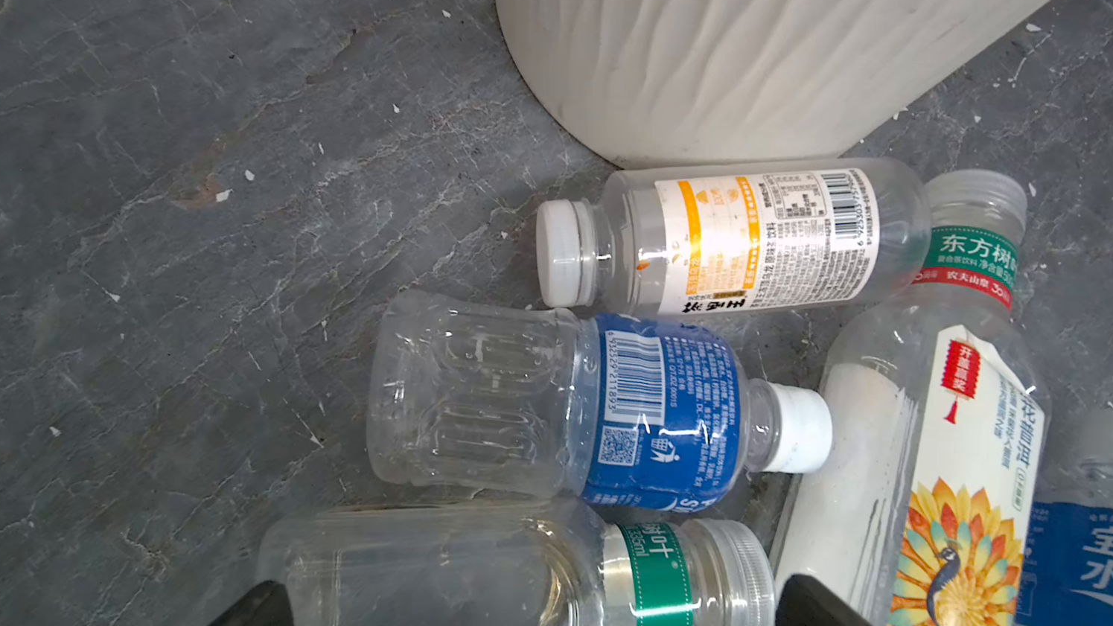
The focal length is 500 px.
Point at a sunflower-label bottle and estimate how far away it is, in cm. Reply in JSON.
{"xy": [906, 524], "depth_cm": 15.5}
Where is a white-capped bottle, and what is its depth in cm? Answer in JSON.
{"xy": [688, 242], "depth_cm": 17.8}
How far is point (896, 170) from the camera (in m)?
0.194
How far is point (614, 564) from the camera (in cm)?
16.2
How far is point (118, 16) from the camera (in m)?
0.239
